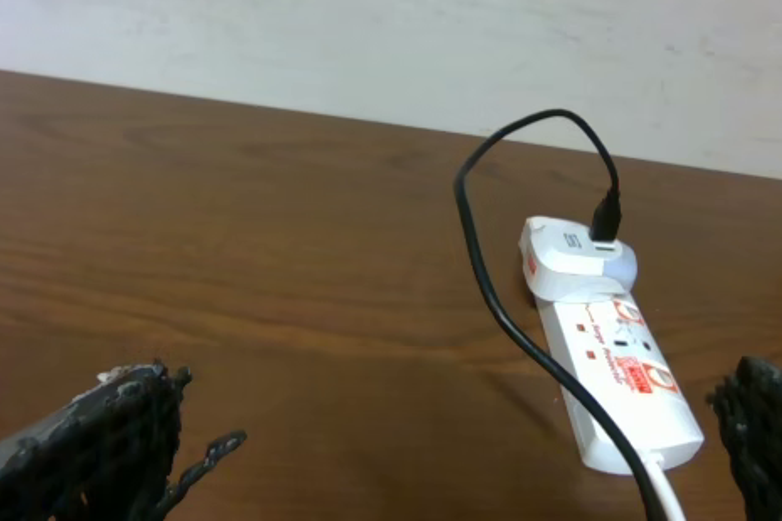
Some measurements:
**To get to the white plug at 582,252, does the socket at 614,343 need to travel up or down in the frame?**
up

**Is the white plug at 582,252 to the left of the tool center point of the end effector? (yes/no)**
No

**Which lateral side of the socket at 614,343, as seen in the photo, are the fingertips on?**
left

